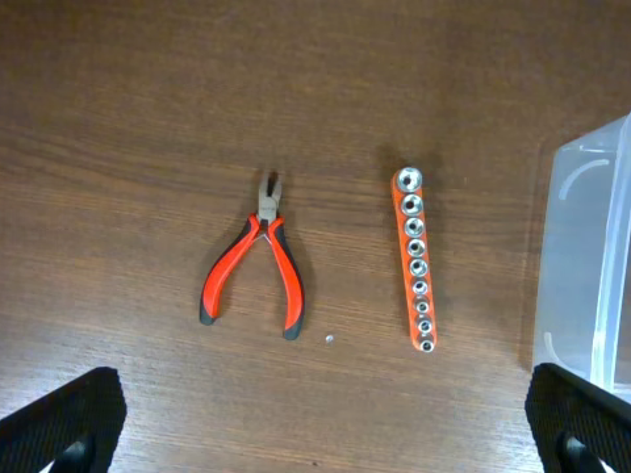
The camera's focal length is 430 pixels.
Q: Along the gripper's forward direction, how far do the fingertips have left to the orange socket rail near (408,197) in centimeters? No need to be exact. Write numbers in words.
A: Eighteen centimetres.
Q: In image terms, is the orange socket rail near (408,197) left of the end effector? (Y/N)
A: N.
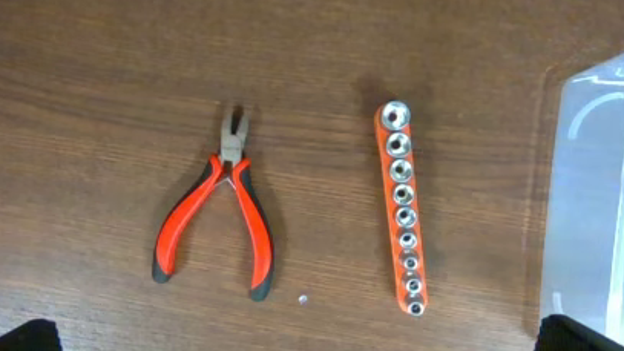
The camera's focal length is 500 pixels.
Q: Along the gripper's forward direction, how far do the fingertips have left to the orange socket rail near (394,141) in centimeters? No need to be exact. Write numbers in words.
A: Eighteen centimetres.
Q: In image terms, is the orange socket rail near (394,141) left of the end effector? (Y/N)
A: N.
